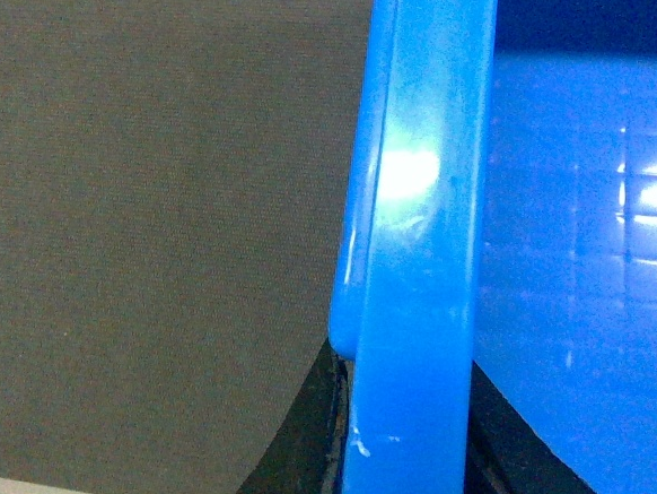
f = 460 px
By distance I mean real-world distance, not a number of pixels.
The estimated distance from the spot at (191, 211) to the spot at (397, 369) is 0.22 m.
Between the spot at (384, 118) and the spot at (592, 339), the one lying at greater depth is the spot at (592, 339).
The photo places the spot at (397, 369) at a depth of 0.06 m.
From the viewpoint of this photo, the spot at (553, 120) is 0.23 m away.
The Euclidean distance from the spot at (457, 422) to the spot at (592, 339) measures 0.18 m.
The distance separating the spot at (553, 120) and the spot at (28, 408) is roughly 0.32 m.
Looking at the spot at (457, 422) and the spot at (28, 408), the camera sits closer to the spot at (457, 422).
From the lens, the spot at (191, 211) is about 0.26 m away.
